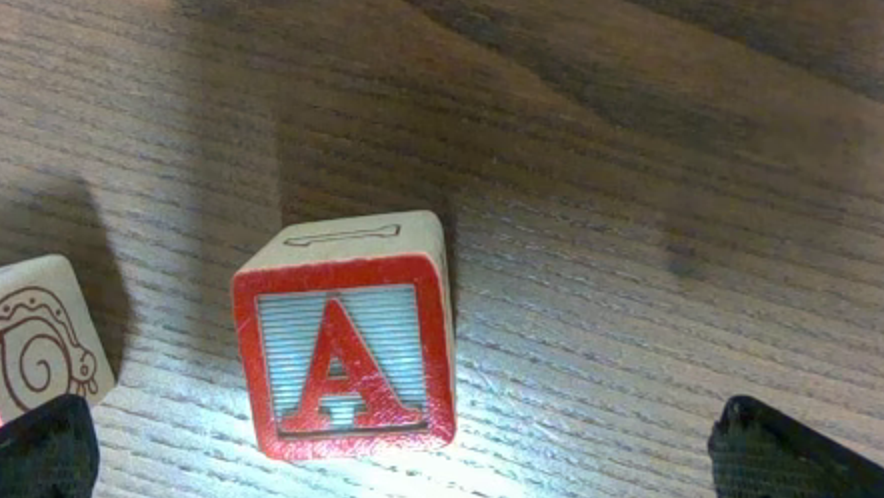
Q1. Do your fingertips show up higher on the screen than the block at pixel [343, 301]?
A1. no

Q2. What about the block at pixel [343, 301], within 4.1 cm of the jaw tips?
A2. yes

